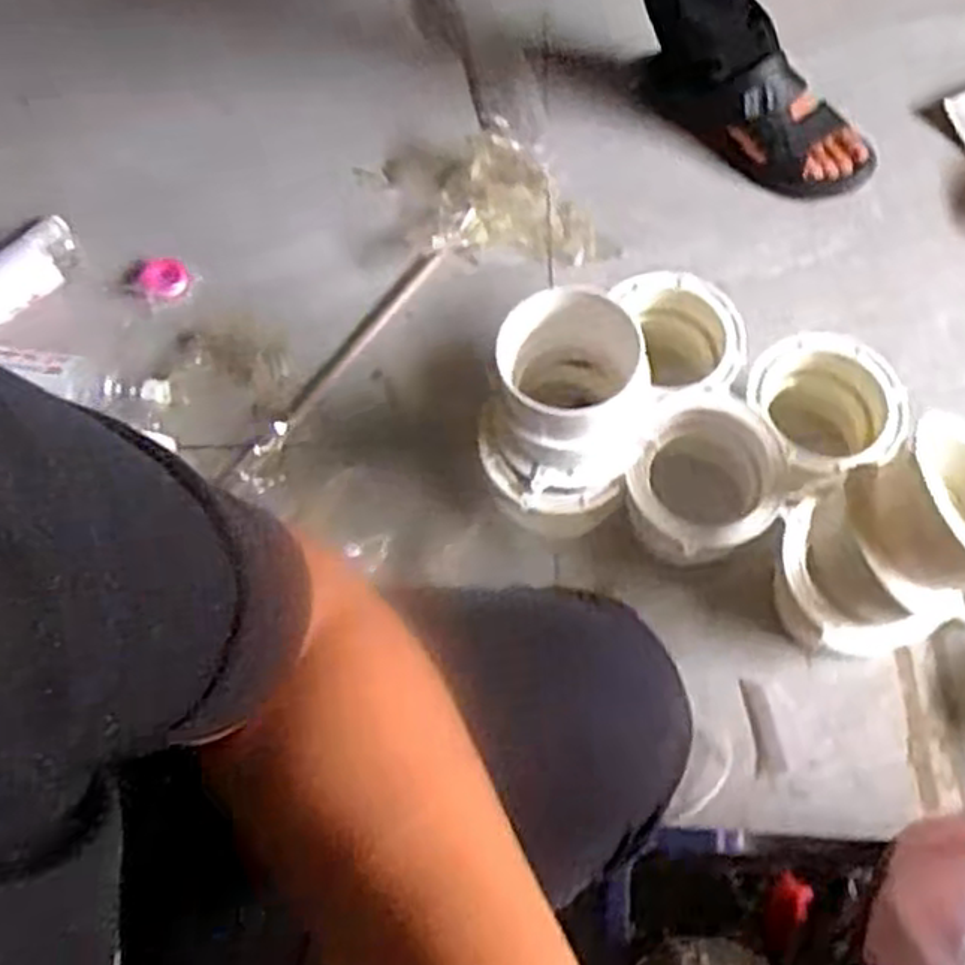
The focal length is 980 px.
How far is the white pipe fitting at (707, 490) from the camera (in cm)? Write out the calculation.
Endpoints: (707, 392), (707, 563)
Real span ≈ 15.7 cm
Apparent span = 563 − 392 = 171 px
Distance = focal length × real span ÷ apparent span = 980 × 15.7 ÷ 171 = 90.0 cm
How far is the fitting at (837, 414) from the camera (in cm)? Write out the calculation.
Endpoints: (799, 333), (857, 467)
Real span ≈ 13.8 cm
Apparent span = √((857 − 799)² + (467 − 333)²) = 146 px
Distance = focal length × real span ÷ apparent span = 980 × 13.8 ÷ 146 = 92.6 cm
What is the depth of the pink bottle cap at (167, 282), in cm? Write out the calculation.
Endpoints: (135, 279), (192, 279)
Real span ≈ 6.1 cm
Apparent span = 192 − 135 = 57 px
Distance = focal length × real span ÷ apparent span = 980 × 6.1 ÷ 57 = 104.9 cm
